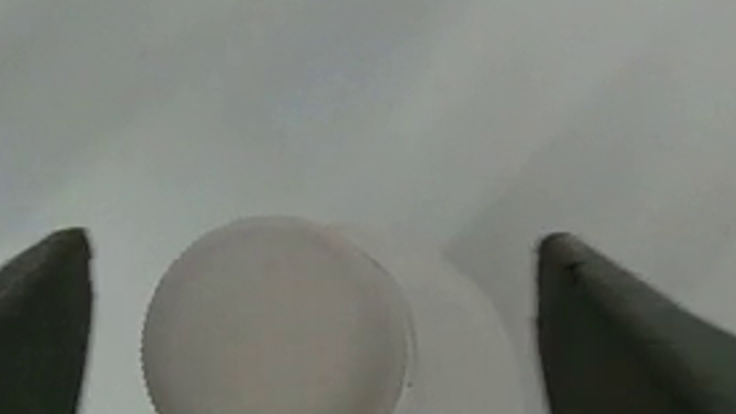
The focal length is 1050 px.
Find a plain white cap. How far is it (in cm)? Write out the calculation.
Location: (281, 332)
Opposite edges: (142, 348), (409, 348)
Apparent size = 409 - 142 = 267 px
Real size: about 3.2 cm
Depth = focal length * real size / apparent size = 1050 * 3.2 / 267 = 12.6 cm
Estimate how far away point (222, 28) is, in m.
0.392
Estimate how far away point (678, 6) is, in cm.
37.0
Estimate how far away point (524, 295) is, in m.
0.344
